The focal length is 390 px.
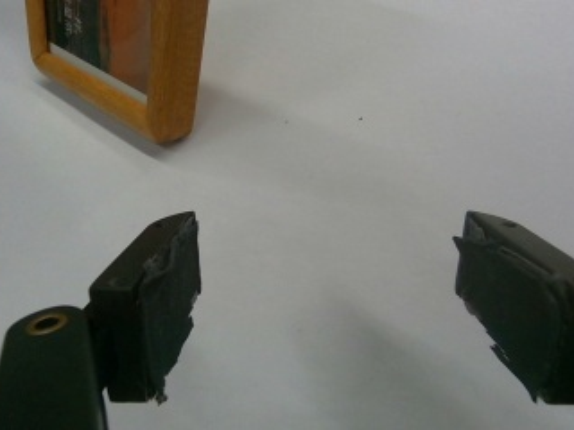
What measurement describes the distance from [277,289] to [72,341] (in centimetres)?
9.0

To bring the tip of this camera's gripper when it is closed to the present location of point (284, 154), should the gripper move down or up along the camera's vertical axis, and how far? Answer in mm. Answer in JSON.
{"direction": "up", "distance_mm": 36}

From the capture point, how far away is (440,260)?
15.0 cm

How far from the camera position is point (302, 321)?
0.450 ft

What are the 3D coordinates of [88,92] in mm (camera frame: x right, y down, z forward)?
(-102, -64, 203)

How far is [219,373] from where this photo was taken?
0.419ft

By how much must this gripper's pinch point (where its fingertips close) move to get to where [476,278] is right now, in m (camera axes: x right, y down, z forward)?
(0.032, 0.008, -0.023)

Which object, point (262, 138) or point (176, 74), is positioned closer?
point (176, 74)

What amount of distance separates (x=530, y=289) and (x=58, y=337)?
0.08 meters

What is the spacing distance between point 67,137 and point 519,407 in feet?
0.77

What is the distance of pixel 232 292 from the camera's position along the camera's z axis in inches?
5.74

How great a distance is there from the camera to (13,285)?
0.15 m

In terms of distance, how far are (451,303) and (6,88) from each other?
0.910ft

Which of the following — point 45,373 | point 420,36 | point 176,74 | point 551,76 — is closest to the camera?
point 45,373

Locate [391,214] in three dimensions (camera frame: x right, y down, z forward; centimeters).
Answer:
(4.5, 0.0, 16.5)

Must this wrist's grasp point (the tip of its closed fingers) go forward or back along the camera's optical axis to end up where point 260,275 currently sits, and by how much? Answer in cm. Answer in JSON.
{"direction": "forward", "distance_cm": 3.8}

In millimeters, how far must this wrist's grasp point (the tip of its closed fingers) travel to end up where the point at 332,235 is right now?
48

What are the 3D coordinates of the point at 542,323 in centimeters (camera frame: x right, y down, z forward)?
(4.6, 1.9, 6.8)

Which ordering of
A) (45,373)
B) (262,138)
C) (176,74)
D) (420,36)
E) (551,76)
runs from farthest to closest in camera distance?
(420,36) > (551,76) > (262,138) > (176,74) > (45,373)

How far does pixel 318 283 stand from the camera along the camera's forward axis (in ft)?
0.48

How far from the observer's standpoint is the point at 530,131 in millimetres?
193

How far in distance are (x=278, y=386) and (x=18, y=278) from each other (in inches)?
4.44

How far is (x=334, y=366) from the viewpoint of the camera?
127 mm

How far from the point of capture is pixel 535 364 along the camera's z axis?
0.07 metres

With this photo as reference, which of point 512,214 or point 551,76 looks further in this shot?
point 551,76

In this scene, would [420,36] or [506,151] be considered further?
[420,36]
